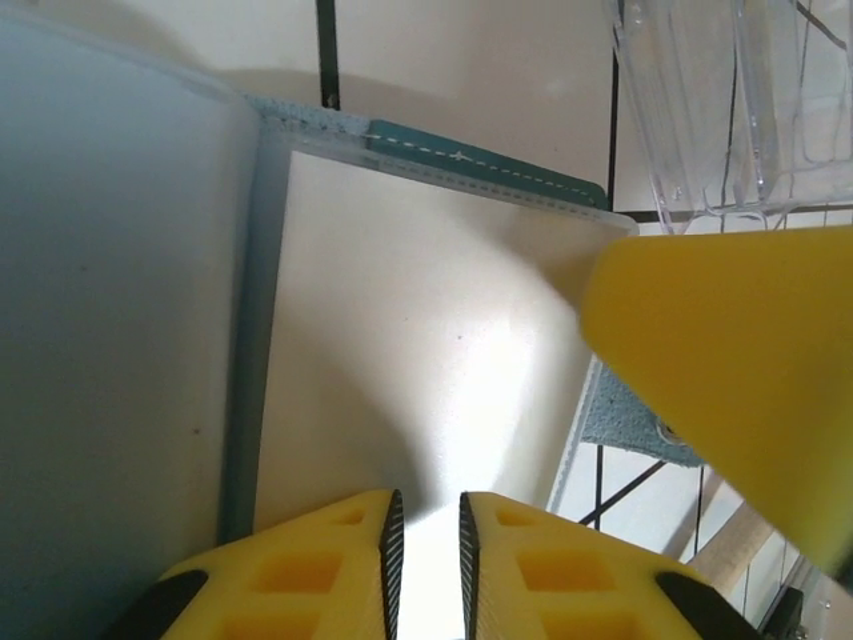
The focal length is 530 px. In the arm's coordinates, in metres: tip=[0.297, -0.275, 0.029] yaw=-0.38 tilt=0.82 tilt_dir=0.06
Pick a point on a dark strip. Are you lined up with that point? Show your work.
Dark strip: at (327, 26)
Where the gripper would land if lowered vertically: (416, 507)
Offset right in the picture ≈ -0.007 m
Offset up in the picture ≈ 0.084 m
Picture right, in the arm's axes = (cos(yaw), sin(yaw)) = (cos(-0.38), sin(-0.38)) = (0.929, -0.371)
Picture up, in the arm's axes = (-sin(yaw), cos(yaw)) = (0.371, 0.929)
Move = offset right * picture right + offset up * picture up = -0.007 * (0.929, -0.371) + 0.084 * (0.371, 0.929) = (0.025, 0.081) m
Goal = tip + move = (0.297, -0.275) + (0.025, 0.081) = (0.322, -0.194) m
Distance to move = sqrt(0.025^2 + 0.081^2) = 0.085 m
Lined up (within 0.02 m)? 0.085 >= 0.02, so no
